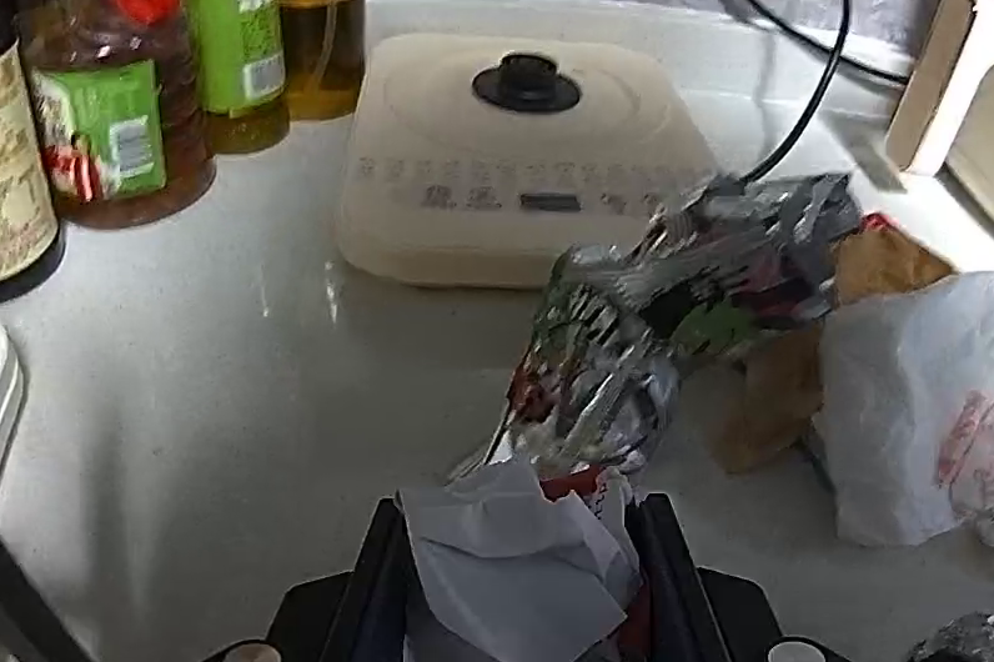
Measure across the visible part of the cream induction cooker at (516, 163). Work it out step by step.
Real span ≈ 16.4 cm
Endpoints: (347, 156), (712, 172)
Span in pixels = √((712 - 347)² + (172 - 156)²) = 365 px
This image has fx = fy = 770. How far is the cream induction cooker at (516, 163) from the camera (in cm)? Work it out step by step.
Depth = focal length × real span / span in pixels = 770 × 16.4 / 365 = 34.6 cm
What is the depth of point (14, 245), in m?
0.262
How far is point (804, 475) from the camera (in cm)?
24.6
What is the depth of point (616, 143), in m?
0.352
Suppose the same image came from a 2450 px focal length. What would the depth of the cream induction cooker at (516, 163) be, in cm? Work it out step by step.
Depth = focal length × real span / span in pixels = 2450 × 16.4 / 365 = 110.1 cm
